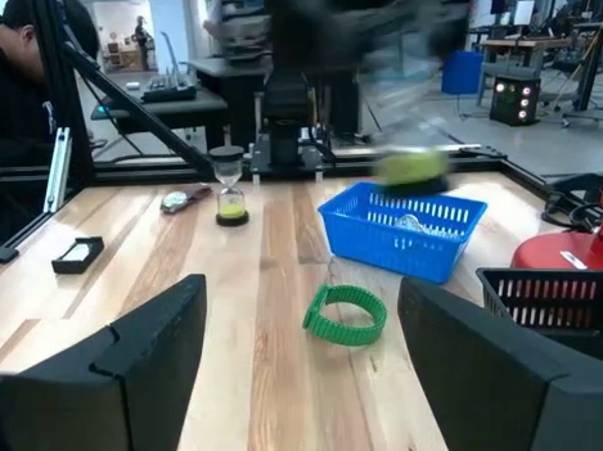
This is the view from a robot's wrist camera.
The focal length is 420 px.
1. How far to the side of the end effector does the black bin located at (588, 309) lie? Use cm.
right by 25.1 cm
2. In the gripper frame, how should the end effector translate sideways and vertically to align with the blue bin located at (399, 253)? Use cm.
right by 12.7 cm and down by 12.5 cm
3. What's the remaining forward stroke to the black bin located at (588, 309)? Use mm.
roughly 194 mm
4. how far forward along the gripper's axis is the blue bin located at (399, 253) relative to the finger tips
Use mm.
roughly 295 mm
